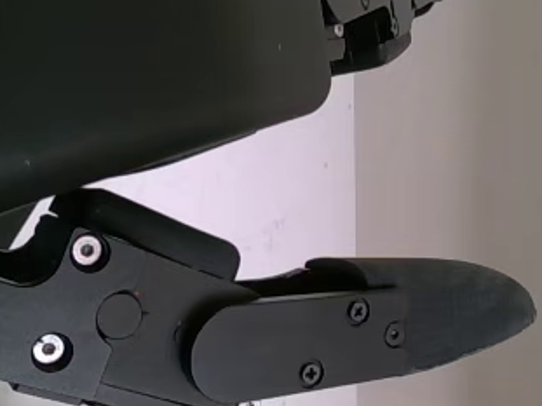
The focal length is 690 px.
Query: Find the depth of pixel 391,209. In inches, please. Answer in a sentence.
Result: The camera is 25.9 inches from pixel 391,209.
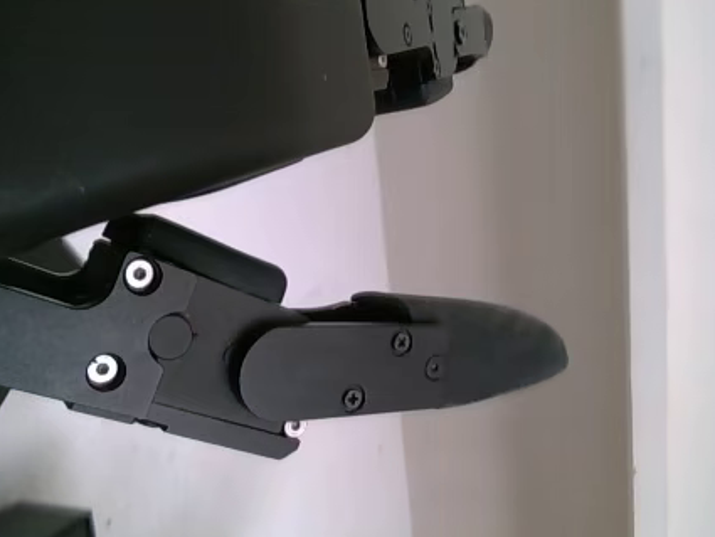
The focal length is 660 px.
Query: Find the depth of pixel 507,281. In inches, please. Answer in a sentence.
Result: The camera is 25.3 inches from pixel 507,281.
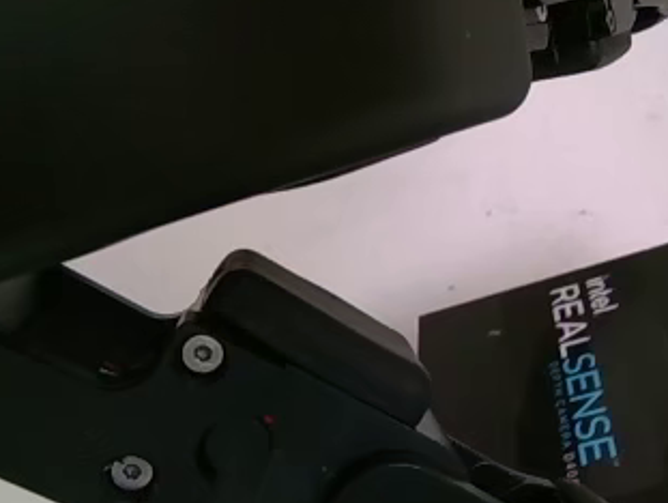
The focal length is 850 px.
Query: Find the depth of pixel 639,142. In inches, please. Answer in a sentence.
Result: The camera is 11.8 inches from pixel 639,142.
